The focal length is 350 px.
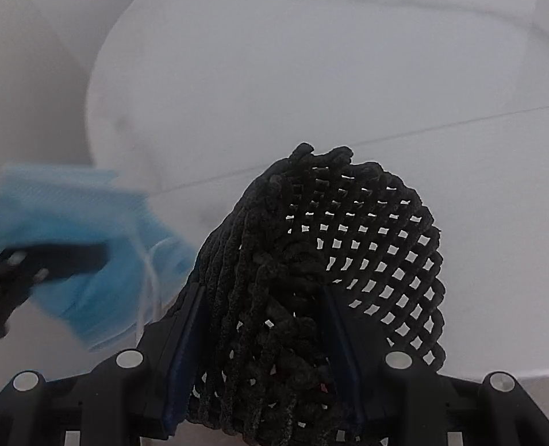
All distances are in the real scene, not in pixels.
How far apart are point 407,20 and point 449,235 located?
0.987 feet

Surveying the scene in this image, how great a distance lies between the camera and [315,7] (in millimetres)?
441

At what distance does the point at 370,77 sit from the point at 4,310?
0.375 metres

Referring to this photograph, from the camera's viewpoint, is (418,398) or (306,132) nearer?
(418,398)

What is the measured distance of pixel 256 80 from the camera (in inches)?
15.46

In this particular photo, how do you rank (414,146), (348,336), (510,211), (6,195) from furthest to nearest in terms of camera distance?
(414,146), (510,211), (6,195), (348,336)

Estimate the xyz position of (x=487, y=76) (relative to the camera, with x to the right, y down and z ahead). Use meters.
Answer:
(0.235, -0.156, 0.314)

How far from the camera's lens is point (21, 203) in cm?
14.2

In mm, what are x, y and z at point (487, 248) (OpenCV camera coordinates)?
(168, 22, 243)

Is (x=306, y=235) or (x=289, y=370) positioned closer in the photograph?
(x=289, y=370)

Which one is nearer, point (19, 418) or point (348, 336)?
point (19, 418)

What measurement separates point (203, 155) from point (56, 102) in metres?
0.783

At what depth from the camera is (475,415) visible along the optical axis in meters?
0.064

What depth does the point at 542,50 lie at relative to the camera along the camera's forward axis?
31.1cm

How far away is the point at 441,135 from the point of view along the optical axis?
0.297 meters

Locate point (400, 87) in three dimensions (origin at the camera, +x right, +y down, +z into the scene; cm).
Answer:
(13.3, -13.9, 33.5)

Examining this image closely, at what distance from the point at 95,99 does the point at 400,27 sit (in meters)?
0.454

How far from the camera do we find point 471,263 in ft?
0.795

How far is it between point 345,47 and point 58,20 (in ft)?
3.135

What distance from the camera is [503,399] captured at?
0.060m

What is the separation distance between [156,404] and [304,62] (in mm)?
397

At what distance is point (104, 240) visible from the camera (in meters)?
0.166

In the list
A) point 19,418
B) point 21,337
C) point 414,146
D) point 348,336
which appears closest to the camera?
point 19,418
